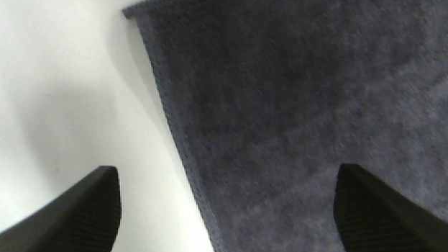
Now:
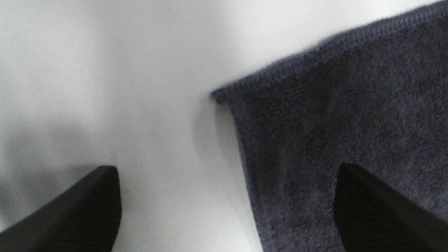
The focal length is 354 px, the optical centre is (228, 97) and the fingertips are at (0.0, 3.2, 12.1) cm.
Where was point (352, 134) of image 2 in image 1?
[253, 52]
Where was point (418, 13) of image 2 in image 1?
out of view
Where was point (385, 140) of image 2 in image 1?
[283, 58]
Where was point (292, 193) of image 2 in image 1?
[201, 102]
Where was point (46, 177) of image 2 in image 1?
out of view
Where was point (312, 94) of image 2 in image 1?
[211, 13]
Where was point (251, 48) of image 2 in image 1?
out of view
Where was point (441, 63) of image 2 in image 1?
out of view
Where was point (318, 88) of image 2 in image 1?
[217, 7]
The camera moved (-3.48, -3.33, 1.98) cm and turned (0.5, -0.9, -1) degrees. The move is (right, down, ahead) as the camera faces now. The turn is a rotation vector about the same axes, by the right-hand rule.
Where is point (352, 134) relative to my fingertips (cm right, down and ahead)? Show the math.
In image 1: (253, 52)
Lens distortion: small
Corrected for the turn = (253, 52) rotated by (-0.5, 0.9, 1) degrees = (259, 56)
Shift in x = 259 - 352 = -93 px
Pixels from centre = 259 - 228 = 31 px
Depth = (focal length · move right - pixels from centre · move ahead) / shift = (354 · (-3.48) - 31 · 1.98) / (-93) = (-1231.92 - 61.38) / (-93) = -1293.3 / (-93) = 13.9 cm
Right of the camera = (x - centre x) · depth / focal length = (352 - 228) · 13.9 / 354 = 4.9 cm
Down from the camera = (y - centre y) · depth / focal length = (134 - 97) · 13.9 / 354 = 1.5 cm
From the fingertips = (right, down, depth) - fingertips = (4.9, 1.5, 13.9) - (0.0, 3.2, 12.1) = (4.9, -1.7, 1.8) cm
Would closing now pinch that exact spot? no
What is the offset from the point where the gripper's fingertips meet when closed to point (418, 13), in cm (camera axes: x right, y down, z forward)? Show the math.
In image 1: out of view, so can't triangulate
Depth by eye ≈ 13.9 cm
Right of the camera = (x - centre x) · depth / focal length = (418 - 228) · 13.9 / 354 = 7.5 cm
Down from the camera = (y - centre y) · depth / focal length = (13 - 97) · 13.9 / 354 = -3.3 cm
From the fingertips = (right, down, depth) - fingertips = (7.5, -3.3, 13.9) - (0.0, 3.2, 12.1) = (7.5, -6.5, 1.8) cm
Would closing now pinch that exact spot? no
